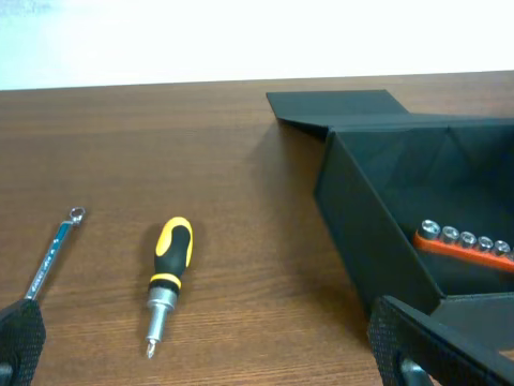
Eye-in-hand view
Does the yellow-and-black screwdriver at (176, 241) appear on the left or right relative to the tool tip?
left

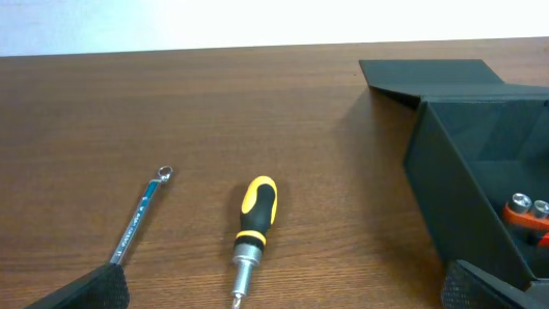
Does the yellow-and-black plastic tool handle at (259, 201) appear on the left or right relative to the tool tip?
left

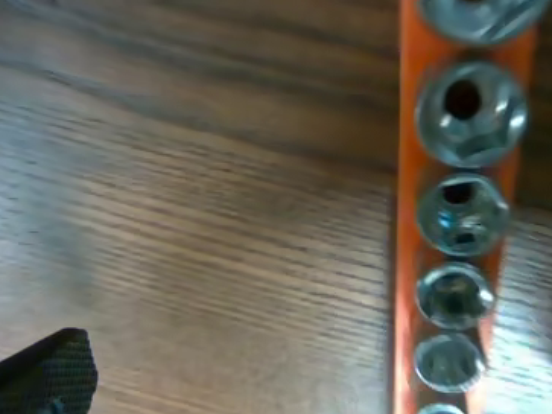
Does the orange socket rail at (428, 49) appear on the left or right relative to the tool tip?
right

